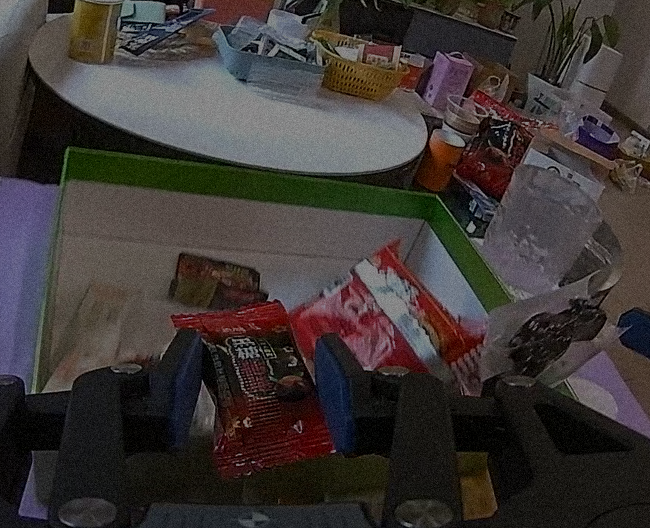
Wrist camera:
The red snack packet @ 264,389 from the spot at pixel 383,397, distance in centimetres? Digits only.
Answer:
4.8
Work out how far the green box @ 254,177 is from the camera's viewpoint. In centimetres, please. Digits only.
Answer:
38.5
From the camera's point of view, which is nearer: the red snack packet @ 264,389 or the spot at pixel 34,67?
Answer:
red snack packet @ 264,389
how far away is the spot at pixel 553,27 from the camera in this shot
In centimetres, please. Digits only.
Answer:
286.1
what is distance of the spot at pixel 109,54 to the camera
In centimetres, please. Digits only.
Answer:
87.4
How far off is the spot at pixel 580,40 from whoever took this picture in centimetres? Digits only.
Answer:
282.7
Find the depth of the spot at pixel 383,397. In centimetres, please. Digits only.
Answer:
10.8
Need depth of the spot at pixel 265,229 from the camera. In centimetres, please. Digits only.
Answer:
41.1
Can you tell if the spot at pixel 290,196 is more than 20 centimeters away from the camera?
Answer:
yes
